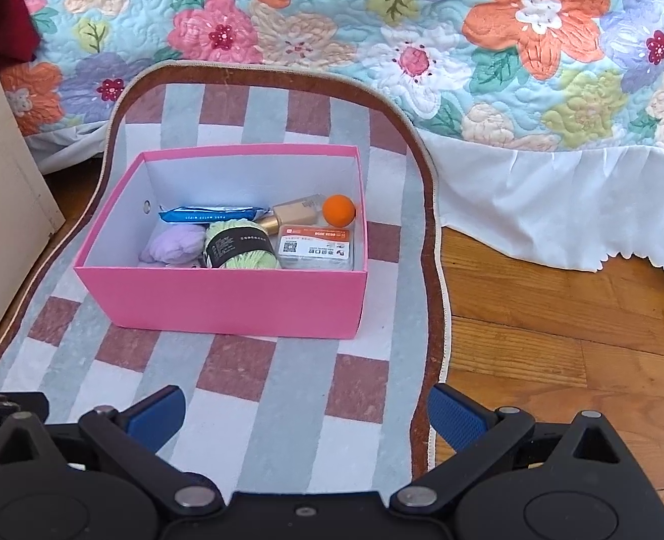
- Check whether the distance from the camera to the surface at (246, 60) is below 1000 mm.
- yes
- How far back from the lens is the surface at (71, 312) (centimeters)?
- around 40.0 cm
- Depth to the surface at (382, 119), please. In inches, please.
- around 18.8 in
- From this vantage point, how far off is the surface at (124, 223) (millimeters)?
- around 411 mm
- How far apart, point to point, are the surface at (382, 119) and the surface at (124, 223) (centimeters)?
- around 35.8 cm
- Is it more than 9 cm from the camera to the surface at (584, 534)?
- no
